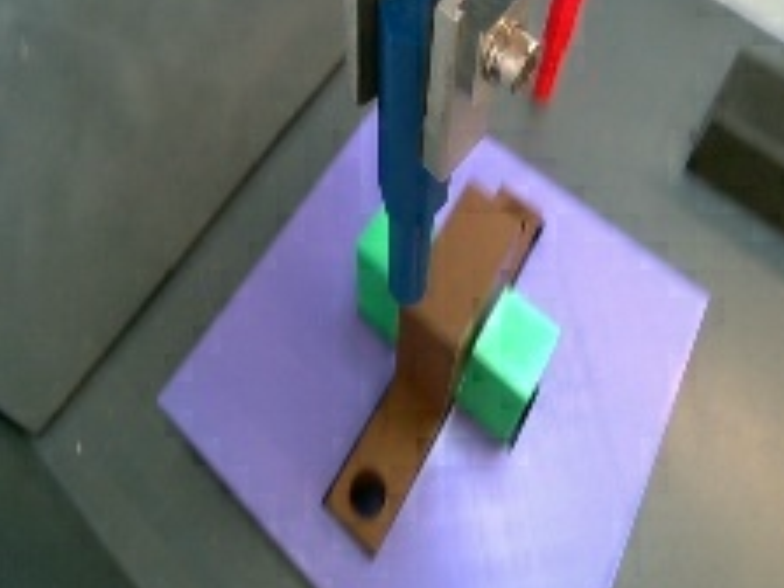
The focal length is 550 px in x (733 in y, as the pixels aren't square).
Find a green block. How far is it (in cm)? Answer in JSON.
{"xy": [512, 355], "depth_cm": 25.3}
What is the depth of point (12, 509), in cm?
27.8
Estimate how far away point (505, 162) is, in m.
0.37
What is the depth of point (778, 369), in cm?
36.4
